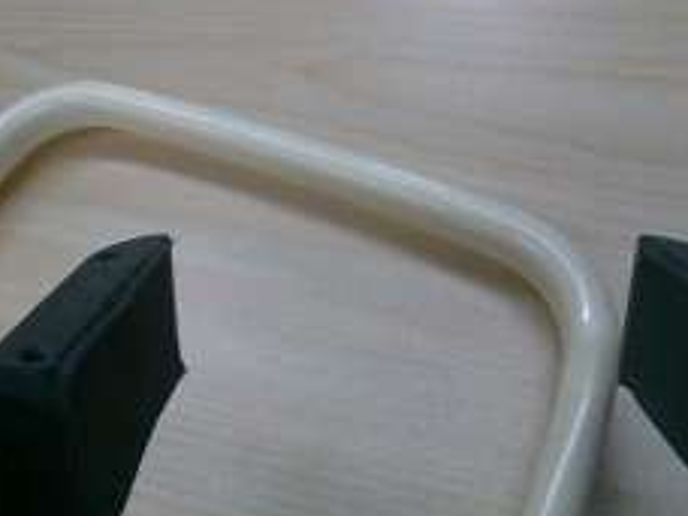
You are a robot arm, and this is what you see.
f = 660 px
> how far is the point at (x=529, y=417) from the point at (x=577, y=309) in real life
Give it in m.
0.023 m.
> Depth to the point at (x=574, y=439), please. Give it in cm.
12.0 cm.
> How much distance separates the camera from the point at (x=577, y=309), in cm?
12.9 cm.
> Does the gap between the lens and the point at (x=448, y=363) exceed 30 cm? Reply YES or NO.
NO.
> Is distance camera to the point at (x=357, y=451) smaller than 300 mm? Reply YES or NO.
YES.
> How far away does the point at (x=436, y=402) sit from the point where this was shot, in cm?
13.1 cm.
